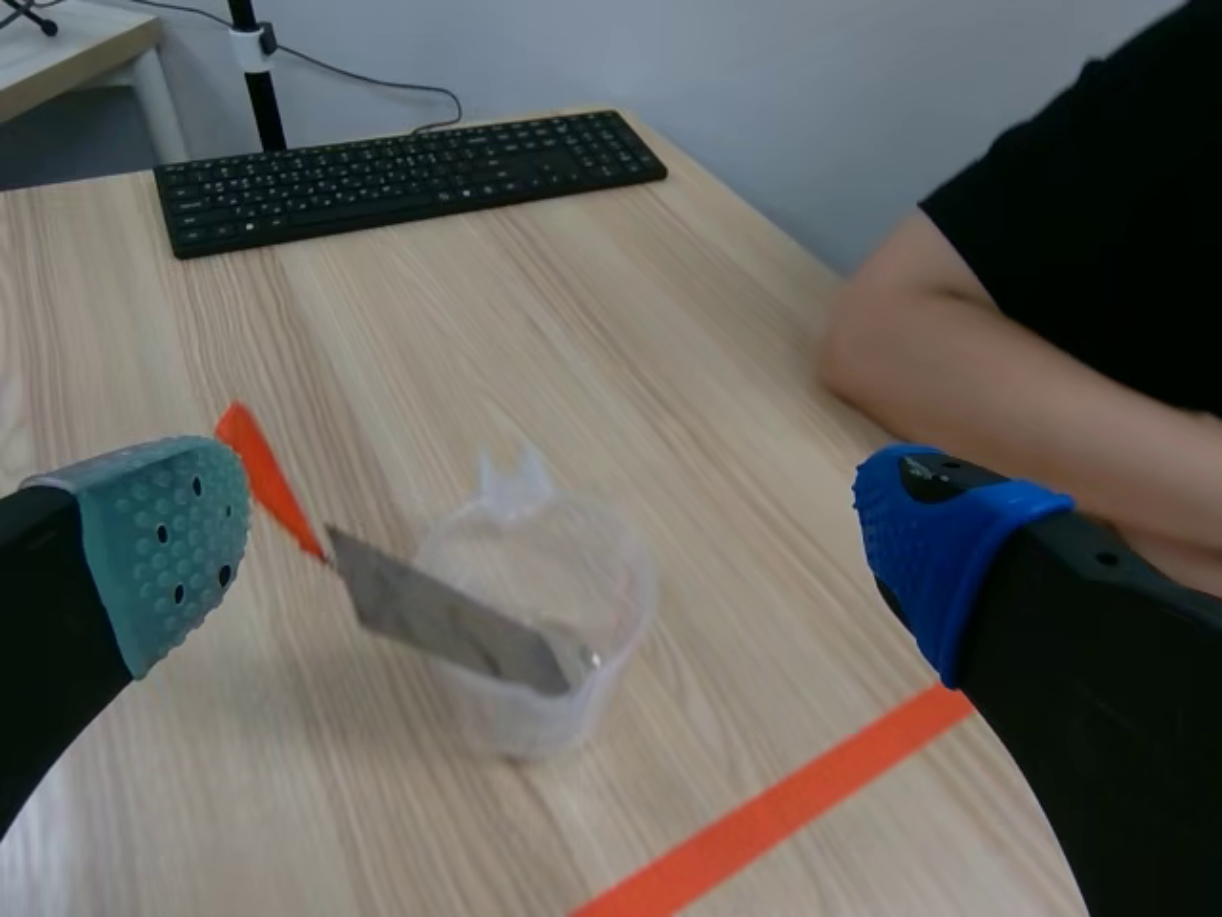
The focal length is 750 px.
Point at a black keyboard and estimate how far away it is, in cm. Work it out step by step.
Location: (411, 172)
Edge pixels: (162, 214), (646, 145)
Apparent span = sqrt((646 - 162)**2 + (214 - 145)**2) = 489 px
True span ~ 41.6 cm
Distance = focal length * true span / apparent span = 750 * 41.6 / 489 = 63.8 cm
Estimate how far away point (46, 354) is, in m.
0.47
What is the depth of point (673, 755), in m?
0.33
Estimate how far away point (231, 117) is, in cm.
90.7
